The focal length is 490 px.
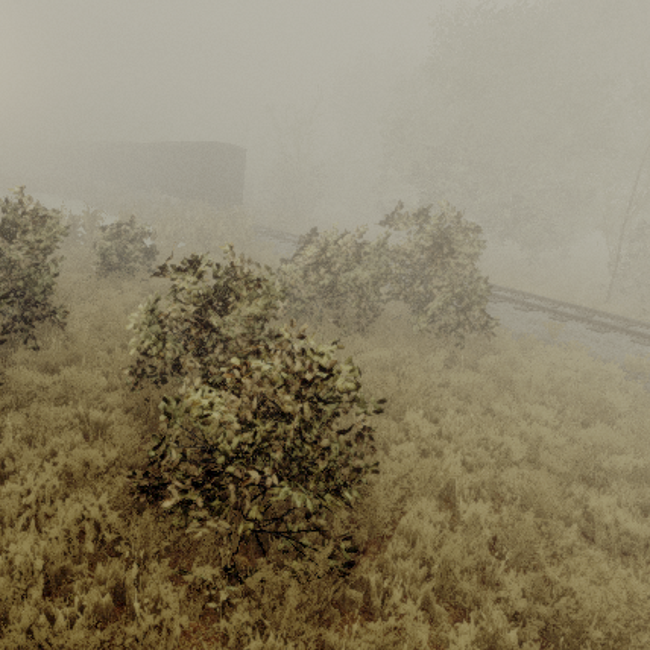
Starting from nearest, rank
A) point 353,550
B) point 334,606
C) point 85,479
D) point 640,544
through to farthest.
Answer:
point 353,550
point 334,606
point 85,479
point 640,544

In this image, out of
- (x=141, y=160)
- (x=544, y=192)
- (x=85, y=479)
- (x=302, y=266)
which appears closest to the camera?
(x=85, y=479)

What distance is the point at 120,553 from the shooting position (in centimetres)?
503

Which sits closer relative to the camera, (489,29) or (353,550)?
(353,550)

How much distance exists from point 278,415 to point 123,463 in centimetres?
275

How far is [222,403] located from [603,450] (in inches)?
246

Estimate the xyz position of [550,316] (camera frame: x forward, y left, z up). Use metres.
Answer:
(14.91, -6.45, 0.33)

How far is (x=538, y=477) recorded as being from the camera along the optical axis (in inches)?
261

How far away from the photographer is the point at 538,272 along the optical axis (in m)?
24.8

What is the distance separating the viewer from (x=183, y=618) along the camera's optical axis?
3883 millimetres

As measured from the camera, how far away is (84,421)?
6.90 m

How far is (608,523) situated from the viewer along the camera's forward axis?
6.05 m

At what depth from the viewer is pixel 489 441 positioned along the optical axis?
7.74 m

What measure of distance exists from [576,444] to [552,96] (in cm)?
2171

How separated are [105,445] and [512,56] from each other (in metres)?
26.7

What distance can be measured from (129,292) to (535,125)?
74.3 ft

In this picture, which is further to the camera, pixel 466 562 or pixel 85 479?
pixel 85 479

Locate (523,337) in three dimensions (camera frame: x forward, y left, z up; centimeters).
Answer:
(1324, -504, -26)

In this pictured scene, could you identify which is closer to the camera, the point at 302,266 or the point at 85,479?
the point at 85,479

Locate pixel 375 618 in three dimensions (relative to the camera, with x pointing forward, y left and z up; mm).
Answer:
(4865, -440, -2717)

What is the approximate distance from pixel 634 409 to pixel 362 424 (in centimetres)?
688

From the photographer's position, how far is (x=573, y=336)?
13870 millimetres

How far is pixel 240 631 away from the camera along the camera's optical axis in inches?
165
